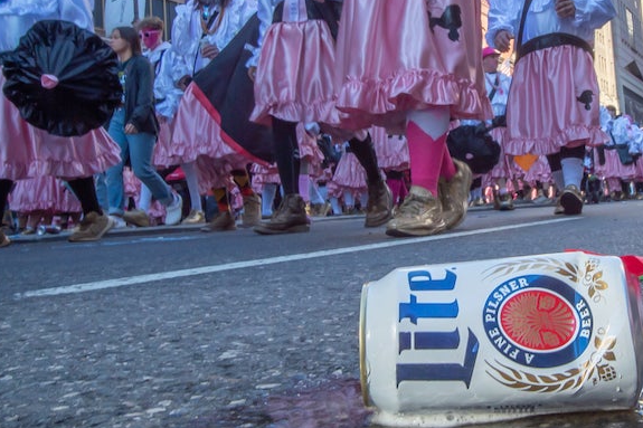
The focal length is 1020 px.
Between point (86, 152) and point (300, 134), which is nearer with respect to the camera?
point (86, 152)

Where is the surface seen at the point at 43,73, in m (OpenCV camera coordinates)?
(-1.49, -0.77, 5.73)

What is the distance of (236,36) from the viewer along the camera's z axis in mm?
7197

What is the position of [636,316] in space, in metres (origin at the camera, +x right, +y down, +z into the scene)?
(0.35, 0.12, 1.11)

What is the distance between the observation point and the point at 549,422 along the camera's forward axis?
1.08 meters

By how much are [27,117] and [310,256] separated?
294 cm

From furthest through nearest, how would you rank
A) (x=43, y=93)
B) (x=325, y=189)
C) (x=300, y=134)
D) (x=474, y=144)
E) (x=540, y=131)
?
(x=325, y=189) > (x=300, y=134) > (x=474, y=144) > (x=540, y=131) > (x=43, y=93)

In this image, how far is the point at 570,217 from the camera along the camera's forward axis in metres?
6.66

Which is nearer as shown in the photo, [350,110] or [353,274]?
[353,274]

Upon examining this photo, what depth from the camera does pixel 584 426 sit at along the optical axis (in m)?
1.05

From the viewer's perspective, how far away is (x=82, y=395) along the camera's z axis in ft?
4.51

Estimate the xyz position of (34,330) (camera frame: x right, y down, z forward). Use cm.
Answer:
(-52, 21, 199)

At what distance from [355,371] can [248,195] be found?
6.85 meters

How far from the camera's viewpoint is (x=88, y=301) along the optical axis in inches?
95.7

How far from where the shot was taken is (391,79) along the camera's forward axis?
171 inches

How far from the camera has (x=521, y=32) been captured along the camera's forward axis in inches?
309

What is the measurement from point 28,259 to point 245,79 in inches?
102

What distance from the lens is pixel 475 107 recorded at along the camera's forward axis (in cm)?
453

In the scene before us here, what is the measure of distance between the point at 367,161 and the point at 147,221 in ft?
14.0

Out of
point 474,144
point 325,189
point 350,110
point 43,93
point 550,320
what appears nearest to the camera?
point 550,320

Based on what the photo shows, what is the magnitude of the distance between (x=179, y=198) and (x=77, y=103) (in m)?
6.57

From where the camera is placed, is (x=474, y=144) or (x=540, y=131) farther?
(x=474, y=144)

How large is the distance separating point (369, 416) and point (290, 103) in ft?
16.2
